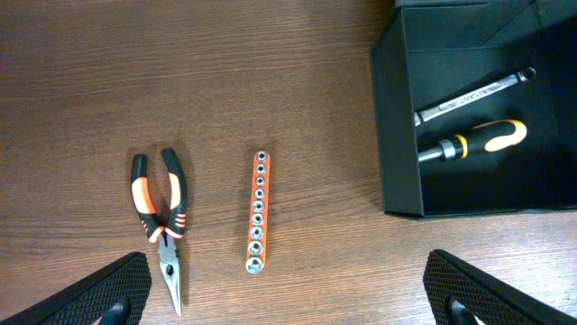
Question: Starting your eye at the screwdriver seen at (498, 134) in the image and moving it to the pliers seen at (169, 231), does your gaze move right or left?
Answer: Left

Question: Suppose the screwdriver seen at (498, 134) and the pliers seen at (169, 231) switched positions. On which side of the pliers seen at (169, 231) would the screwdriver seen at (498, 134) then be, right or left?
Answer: Left

